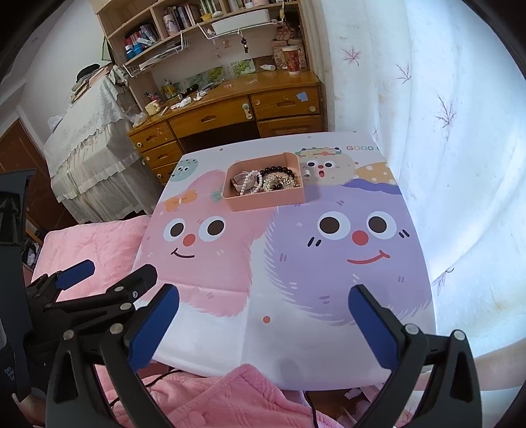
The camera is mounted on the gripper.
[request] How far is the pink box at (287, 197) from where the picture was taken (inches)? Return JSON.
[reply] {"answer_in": 16.4}
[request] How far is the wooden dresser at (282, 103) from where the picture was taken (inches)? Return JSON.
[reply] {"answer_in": 33.4}
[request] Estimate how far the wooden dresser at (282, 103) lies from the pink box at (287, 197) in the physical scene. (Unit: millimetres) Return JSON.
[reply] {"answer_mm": 694}
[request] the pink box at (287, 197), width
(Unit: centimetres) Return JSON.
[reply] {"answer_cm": 18.8}
